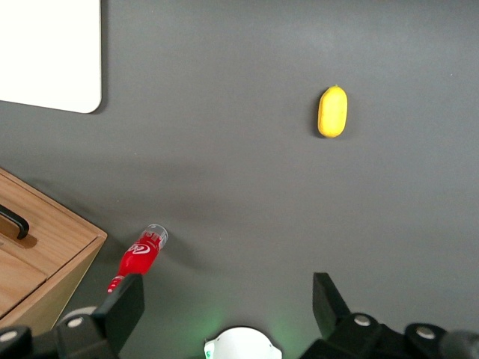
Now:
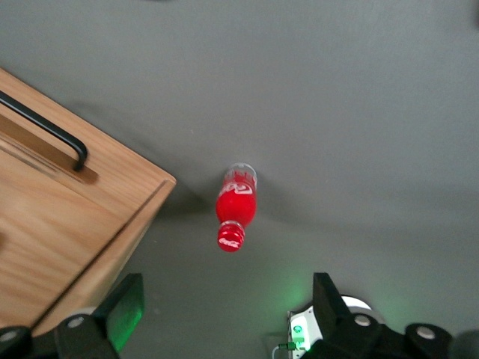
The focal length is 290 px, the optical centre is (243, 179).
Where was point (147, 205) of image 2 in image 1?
[72, 260]
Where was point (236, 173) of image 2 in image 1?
[145, 233]
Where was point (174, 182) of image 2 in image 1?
[104, 237]
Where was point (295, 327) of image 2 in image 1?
[207, 352]
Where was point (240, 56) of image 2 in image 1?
[147, 150]
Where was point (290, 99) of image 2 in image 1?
[186, 180]
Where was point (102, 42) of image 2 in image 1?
[51, 139]
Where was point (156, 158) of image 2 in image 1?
[92, 218]
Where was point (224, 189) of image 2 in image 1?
[129, 249]
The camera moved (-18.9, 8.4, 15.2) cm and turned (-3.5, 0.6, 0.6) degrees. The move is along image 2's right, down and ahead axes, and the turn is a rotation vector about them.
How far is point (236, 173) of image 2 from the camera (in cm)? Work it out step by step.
Match in image 1: (145, 233)
Lens distortion: small
Corrected for the turn = (145, 233) rotated by (3.5, -0.6, -0.6) degrees = (143, 216)
Disparity in x = 143 - 236 = -93 px
Pixels from centre = 143 - 243 = -100 px
Depth = (focal length * move right - pixels from centre * move ahead) / disparity = (290 * (-18.9) - (-100) * 15.2) / (-93) = (-5481 - (-1520)) / (-93) = -3961 / (-93) = 42.6 cm
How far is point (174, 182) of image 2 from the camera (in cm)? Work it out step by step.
Match in image 1: (104, 237)
Lens distortion: small
Corrected for the turn = (104, 237) rotated by (3.5, -0.6, -0.6) degrees = (102, 220)
Disparity in x = 102 - 174 = -72 px
Pixels from centre = 102 - 243 = -141 px
Depth = (focal length * move right - pixels from centre * move ahead) / disparity = (290 * (-18.9) - (-141) * 15.2) / (-72) = (-5481 - (-2143.2)) / (-72) = -3337.8 / (-72) = 46.4 cm
